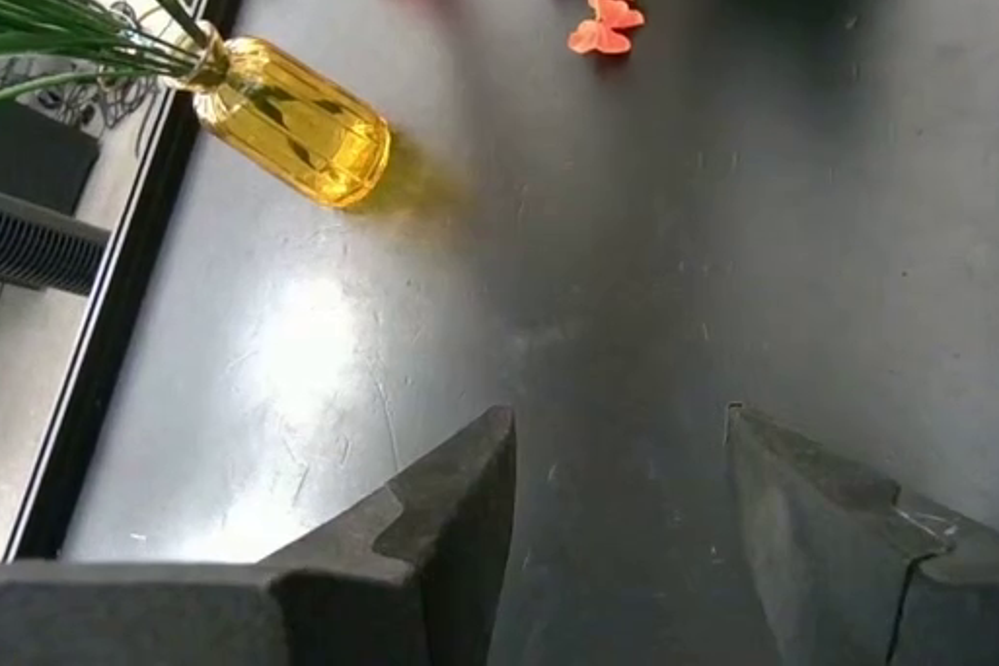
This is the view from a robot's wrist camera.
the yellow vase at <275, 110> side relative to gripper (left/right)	Left
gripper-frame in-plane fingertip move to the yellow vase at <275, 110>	0.157 meters left, 0.048 meters up
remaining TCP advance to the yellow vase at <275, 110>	0.236 meters
